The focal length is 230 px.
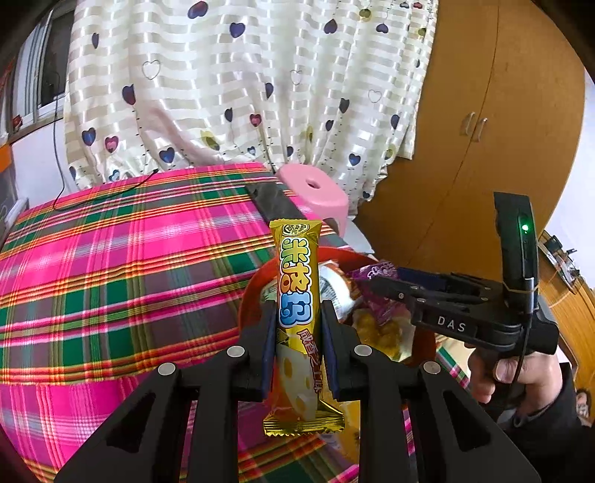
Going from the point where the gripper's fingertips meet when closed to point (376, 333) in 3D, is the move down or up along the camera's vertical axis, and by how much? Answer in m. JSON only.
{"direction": "down", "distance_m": 0.050}

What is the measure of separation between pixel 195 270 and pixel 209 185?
0.261 m

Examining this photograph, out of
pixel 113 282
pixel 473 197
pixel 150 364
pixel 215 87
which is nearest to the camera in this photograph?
pixel 150 364

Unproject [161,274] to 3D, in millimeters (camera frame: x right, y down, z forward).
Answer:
(-180, 34, 270)

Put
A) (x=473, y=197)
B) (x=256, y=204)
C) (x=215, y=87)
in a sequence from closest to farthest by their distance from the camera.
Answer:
(x=256, y=204) < (x=215, y=87) < (x=473, y=197)

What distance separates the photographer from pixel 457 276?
0.195 meters

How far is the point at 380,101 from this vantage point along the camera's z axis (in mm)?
656

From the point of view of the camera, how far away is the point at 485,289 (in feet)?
0.493

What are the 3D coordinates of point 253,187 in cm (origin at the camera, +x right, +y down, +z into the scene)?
(-9.2, -13.4, 47.8)

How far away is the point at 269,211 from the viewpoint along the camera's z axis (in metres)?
0.418

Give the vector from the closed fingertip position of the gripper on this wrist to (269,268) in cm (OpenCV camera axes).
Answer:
(-2.9, -1.4, 12.0)

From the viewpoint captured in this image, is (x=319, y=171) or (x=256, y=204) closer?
(x=256, y=204)

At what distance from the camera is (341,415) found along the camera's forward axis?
0.261ft

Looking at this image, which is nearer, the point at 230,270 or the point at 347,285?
the point at 347,285

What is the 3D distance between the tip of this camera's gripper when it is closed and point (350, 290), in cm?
11.6

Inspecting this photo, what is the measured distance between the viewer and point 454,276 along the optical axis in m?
0.193

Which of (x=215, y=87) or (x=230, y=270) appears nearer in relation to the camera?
(x=230, y=270)

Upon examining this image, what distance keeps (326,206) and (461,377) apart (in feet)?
1.720

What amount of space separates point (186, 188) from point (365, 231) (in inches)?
36.01

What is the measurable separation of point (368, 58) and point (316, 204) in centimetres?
58.4

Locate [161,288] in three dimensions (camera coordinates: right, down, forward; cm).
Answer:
(-17.2, 5.0, 25.3)

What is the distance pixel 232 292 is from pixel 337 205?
1.494 feet

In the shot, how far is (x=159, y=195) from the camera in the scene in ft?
1.342

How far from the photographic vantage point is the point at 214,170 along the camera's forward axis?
53.9 cm

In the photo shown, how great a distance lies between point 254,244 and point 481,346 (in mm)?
320

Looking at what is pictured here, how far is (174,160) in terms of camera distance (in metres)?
0.547

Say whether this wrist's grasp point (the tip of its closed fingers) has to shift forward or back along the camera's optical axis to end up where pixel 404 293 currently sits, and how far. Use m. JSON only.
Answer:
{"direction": "forward", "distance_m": 0.039}
